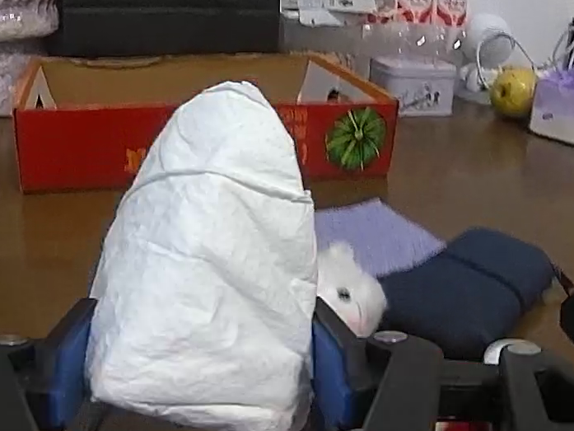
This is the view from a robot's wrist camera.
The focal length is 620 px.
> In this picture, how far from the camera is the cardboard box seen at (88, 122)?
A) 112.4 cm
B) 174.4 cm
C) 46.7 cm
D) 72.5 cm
C) 46.7 cm
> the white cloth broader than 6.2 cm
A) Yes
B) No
B) No
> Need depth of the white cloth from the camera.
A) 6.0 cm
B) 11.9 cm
B) 11.9 cm
